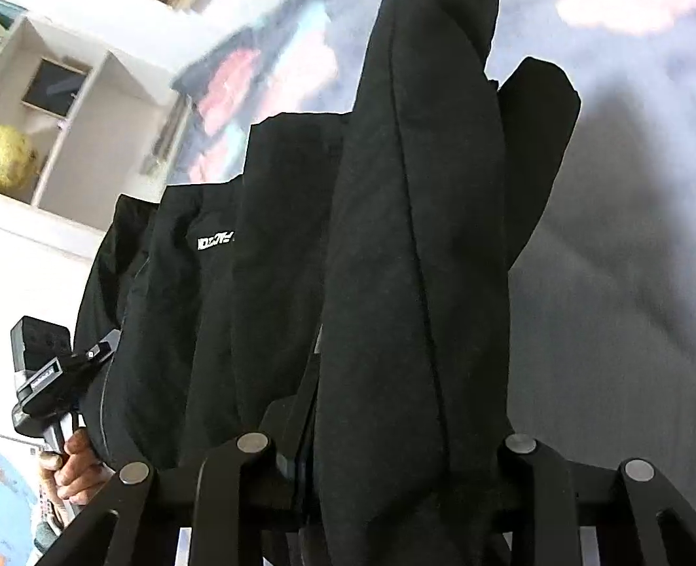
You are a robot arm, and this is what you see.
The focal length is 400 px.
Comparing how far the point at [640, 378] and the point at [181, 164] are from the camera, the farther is the point at [181, 164].
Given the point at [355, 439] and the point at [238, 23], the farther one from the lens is the point at [238, 23].
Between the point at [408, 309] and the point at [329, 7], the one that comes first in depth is the point at [408, 309].
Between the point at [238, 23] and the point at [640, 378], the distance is 114 centimeters.
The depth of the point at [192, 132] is 111 centimeters.
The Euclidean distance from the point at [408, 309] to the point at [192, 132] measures 123 centimeters.
